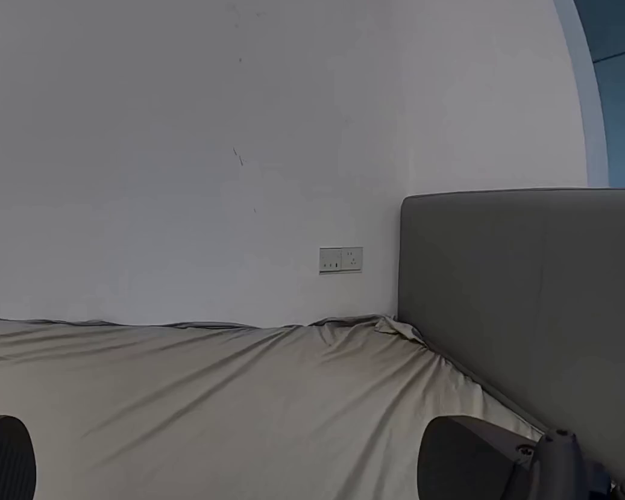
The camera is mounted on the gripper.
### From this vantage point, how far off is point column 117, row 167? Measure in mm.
1115 mm

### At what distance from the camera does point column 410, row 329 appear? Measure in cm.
121.7 cm

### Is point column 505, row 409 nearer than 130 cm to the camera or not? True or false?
True

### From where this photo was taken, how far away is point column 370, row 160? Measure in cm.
134.2 cm

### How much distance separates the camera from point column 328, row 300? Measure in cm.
136.9 cm

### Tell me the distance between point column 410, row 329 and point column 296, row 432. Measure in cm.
69.5 cm

